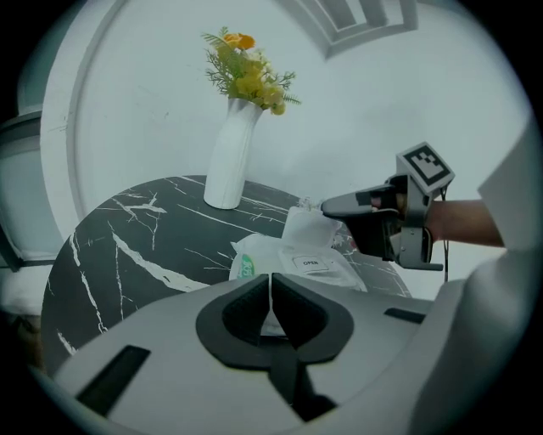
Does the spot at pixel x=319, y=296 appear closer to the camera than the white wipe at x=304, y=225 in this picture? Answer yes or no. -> yes
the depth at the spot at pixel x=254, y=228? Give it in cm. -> around 26.8 cm
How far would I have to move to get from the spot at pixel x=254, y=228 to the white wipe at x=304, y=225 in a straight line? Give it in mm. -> around 126 mm
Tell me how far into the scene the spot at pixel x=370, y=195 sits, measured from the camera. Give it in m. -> around 0.138 m
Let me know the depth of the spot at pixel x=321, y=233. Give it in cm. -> around 17.9 cm
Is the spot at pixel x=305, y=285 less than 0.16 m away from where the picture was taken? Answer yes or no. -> yes
